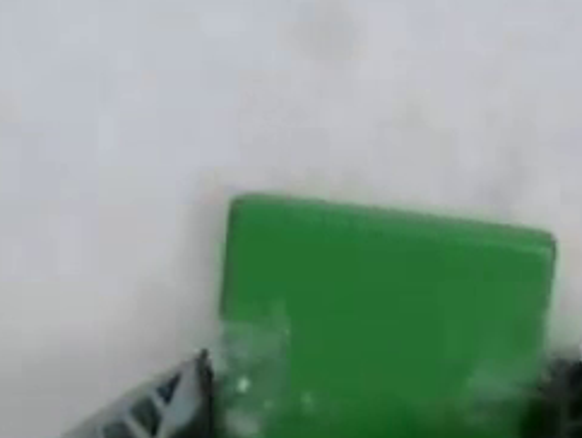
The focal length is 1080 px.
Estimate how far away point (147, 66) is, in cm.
12.8
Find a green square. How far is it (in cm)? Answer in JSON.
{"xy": [388, 340], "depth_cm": 11.3}
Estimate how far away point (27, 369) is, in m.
0.133
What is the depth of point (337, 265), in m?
0.114
